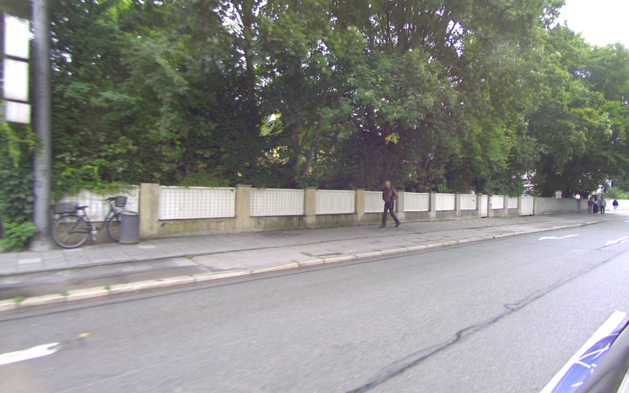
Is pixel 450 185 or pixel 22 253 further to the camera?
pixel 450 185

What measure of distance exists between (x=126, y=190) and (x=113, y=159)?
806 millimetres

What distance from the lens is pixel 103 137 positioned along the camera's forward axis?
821 cm

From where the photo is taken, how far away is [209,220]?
1013cm

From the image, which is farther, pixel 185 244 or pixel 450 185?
pixel 450 185

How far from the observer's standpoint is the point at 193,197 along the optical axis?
32.8 feet

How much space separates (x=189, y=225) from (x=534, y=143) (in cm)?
2322

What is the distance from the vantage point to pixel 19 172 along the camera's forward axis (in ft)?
23.5

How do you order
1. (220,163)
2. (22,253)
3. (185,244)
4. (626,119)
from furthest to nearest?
(626,119), (220,163), (185,244), (22,253)

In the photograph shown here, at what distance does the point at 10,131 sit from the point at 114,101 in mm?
2040

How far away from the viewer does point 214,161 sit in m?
10.1

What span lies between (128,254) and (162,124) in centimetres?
291

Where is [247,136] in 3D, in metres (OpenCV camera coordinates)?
(-2.09, -1.78, 10.51)

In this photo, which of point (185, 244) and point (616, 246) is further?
point (616, 246)

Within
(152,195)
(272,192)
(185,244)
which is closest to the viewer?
(185,244)

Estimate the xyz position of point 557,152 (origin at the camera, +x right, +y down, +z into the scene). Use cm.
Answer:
(2087, -364, 2932)

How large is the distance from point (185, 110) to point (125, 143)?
173 centimetres

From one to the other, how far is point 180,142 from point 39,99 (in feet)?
10.1

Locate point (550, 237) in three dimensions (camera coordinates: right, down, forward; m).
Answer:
(9.29, 1.57, 13.48)

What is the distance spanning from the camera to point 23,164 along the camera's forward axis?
7.23m

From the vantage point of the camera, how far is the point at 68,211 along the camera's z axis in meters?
7.51

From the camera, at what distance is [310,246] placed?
30.9 ft

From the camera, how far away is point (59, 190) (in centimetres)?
779
